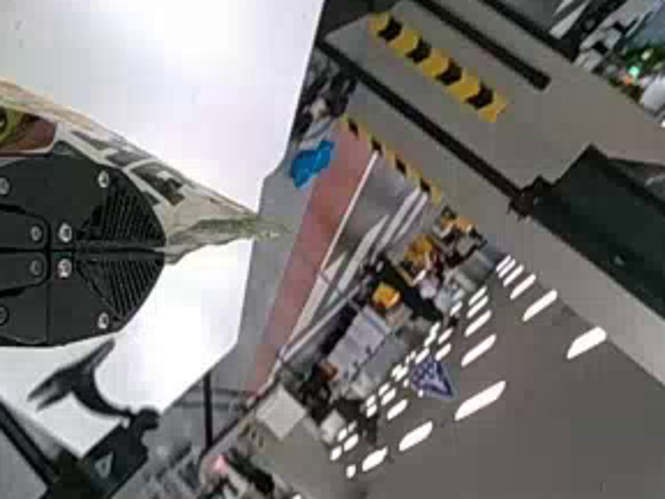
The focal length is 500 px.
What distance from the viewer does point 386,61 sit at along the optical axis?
262.6cm

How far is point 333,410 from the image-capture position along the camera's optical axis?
8860mm

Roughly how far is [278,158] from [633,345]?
239.7 cm

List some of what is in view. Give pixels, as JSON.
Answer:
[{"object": "bag", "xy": [135, 167]}]

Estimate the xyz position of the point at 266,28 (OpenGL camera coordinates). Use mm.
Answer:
(-79, 264, -595)

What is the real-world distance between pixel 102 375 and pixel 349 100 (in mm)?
2218

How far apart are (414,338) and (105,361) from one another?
331.15 inches

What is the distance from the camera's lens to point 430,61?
242.6cm

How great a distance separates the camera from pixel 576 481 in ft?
11.146

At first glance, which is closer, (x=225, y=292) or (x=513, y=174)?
(x=225, y=292)

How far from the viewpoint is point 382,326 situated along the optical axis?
8.872m

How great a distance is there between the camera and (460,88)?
2404mm

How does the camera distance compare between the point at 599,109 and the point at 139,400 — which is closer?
the point at 139,400

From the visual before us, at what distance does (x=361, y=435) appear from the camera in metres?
8.681

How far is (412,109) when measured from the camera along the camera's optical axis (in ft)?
5.662

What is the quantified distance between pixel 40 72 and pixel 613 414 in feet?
13.794

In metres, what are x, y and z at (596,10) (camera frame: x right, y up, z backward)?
(4.510, 4.091, -8.583)

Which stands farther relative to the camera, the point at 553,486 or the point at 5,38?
the point at 553,486
